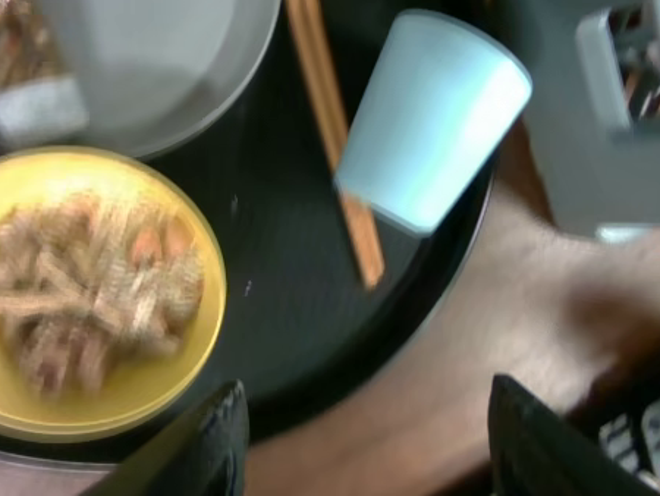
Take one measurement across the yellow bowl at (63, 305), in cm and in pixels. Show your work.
Actual size ≈ 12.4 cm
Endpoints: (63, 147), (63, 440)
Size in the image = 440 - 147 = 293 px
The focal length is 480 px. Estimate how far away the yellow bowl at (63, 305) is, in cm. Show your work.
Depth = focal length * actual size / size in the image = 480 * 12.4 / 293 = 20.3 cm
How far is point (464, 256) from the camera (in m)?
0.28
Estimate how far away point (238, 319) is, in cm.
26.6
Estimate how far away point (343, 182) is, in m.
0.23
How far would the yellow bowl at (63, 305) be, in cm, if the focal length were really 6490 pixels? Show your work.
Depth = focal length * actual size / size in the image = 6490 * 12.4 / 293 = 274.7 cm
